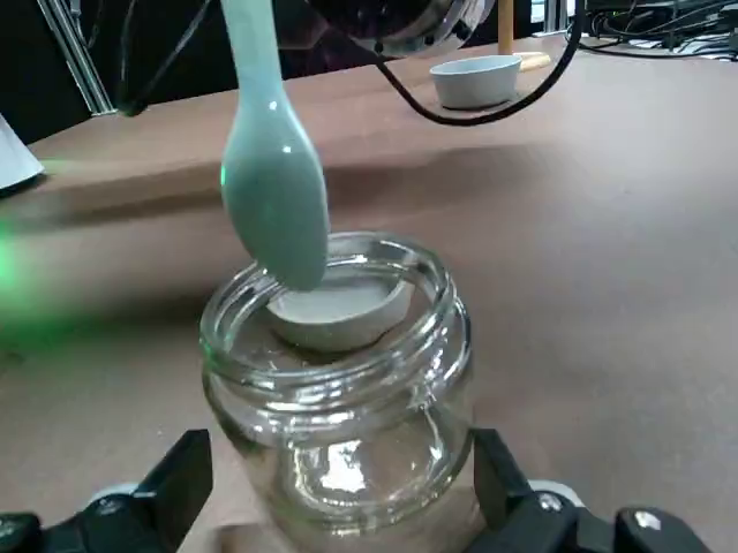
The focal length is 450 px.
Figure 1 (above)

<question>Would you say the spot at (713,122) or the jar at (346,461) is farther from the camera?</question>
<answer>The spot at (713,122) is the farther one.</answer>
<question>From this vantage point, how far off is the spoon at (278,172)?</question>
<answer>About 14 centimeters from the camera.</answer>
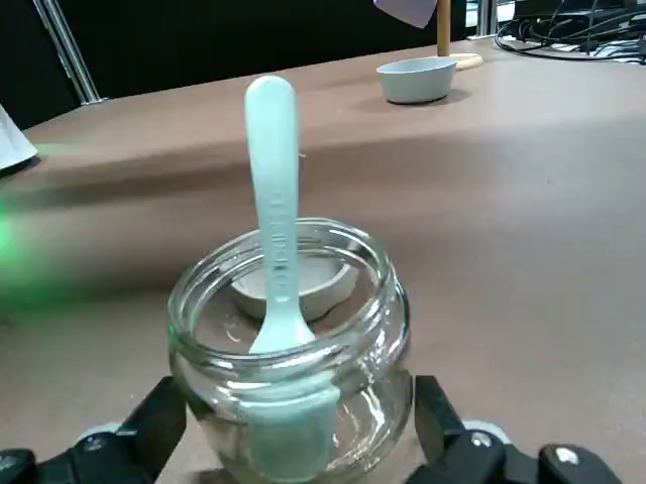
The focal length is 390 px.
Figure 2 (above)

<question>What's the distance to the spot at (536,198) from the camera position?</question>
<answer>Roughly 29 centimeters from the viewpoint.</answer>
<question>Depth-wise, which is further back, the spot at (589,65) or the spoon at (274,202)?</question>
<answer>The farther one is the spot at (589,65).</answer>
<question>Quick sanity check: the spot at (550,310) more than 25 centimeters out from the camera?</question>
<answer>No.</answer>
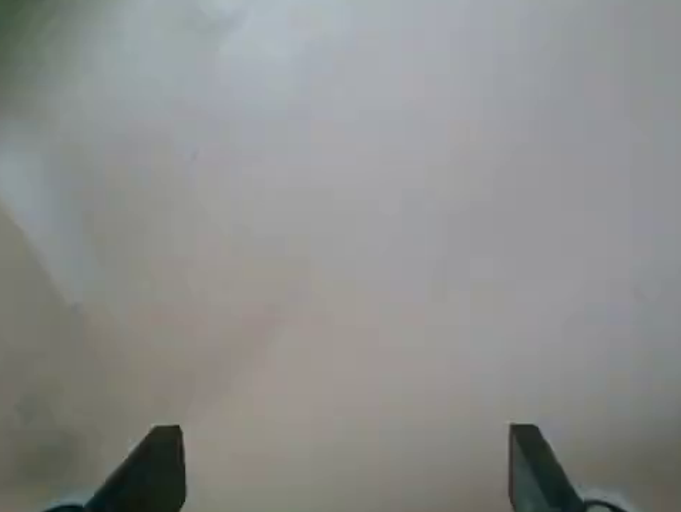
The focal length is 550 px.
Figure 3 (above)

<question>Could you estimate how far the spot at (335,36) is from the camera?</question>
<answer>The camera is 38 centimeters from the spot at (335,36).</answer>
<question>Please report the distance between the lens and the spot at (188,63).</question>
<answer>That's 44 centimeters.</answer>
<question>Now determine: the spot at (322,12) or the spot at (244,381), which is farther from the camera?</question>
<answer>The farther one is the spot at (244,381).</answer>
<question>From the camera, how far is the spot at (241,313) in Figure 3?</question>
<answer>Its depth is about 47 centimeters.</answer>
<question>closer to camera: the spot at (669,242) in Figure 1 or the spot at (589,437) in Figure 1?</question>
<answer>The spot at (589,437) in Figure 1 is closest.</answer>
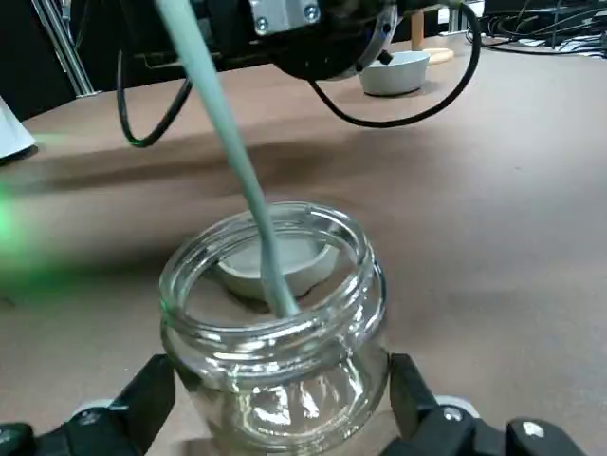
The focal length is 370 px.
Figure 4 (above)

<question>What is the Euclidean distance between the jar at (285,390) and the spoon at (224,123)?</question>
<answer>They're about 9 centimeters apart.</answer>
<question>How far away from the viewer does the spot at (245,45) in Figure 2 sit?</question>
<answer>It's 110 centimeters away.</answer>
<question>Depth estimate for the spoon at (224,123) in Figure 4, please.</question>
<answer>Around 13 centimeters.</answer>
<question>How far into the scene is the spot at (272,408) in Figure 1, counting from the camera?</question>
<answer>That's 11 centimeters.</answer>
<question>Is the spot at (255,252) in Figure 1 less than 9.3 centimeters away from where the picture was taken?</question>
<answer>No.</answer>
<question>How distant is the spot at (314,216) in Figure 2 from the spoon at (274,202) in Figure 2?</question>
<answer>My estimate is 18 centimeters.</answer>
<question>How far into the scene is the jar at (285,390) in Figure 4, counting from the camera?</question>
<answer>Maybe 12 centimeters.</answer>
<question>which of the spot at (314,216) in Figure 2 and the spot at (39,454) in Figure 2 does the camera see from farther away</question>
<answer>The spot at (314,216) in Figure 2 lies farther out.</answer>
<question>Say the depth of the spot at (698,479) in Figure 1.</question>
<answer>About 14 centimeters from the camera.</answer>
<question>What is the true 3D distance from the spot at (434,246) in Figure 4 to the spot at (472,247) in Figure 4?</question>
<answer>Best guess: 2 centimeters.</answer>
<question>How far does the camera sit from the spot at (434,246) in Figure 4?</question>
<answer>23 centimeters, roughly.</answer>
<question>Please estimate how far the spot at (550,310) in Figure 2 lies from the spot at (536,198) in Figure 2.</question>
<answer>About 12 centimeters.</answer>
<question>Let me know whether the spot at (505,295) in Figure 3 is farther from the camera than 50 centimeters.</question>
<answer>No.</answer>
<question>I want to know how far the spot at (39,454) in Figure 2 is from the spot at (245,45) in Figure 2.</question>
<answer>About 114 centimeters, straight-line.</answer>
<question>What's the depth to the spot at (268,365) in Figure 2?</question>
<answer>10 centimeters from the camera.</answer>
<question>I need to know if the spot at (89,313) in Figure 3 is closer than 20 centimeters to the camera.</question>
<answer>No.</answer>
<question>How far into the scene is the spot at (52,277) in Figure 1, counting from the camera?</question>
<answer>I'd estimate 34 centimeters.</answer>
